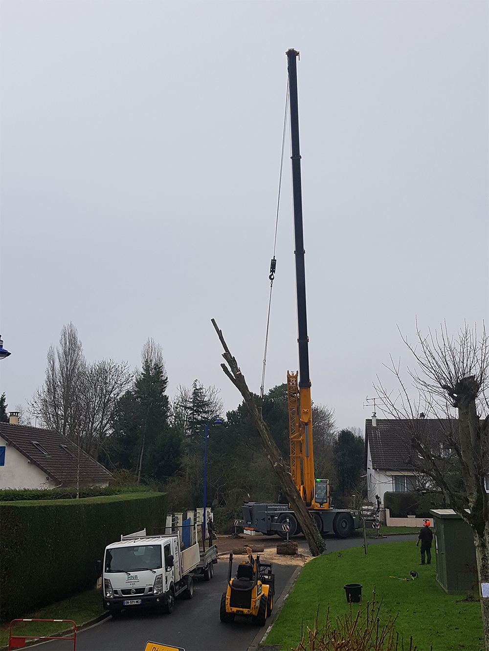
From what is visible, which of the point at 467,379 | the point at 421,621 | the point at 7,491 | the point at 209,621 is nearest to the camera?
the point at 467,379

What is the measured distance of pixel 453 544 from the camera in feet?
47.3

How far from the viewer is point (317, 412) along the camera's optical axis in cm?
6669

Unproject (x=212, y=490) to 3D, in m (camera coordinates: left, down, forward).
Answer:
(2.35, 12.30, 43.91)

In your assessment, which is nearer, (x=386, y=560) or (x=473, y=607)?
(x=473, y=607)

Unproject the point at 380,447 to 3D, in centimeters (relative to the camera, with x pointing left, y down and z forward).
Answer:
(-1010, 906, 4362)

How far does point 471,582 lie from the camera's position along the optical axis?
559 inches

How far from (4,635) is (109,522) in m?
7.66

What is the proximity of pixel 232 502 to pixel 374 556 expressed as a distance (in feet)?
66.1

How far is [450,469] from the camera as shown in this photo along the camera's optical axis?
21125mm

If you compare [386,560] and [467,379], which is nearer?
[467,379]

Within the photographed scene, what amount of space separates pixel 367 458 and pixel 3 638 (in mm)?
40551

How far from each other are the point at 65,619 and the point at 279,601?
5.66 metres

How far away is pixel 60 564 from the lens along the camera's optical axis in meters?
16.4

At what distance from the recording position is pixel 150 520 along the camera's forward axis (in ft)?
83.6

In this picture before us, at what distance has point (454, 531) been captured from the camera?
14570 mm

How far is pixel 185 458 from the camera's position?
4344 centimetres

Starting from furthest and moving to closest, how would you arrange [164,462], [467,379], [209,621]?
[164,462] → [209,621] → [467,379]

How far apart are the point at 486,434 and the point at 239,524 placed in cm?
2430

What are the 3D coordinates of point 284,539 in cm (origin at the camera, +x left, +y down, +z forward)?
(-212, 1127, 3089)

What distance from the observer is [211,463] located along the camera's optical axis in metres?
44.1

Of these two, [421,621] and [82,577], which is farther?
[82,577]

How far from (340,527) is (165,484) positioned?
55.6ft
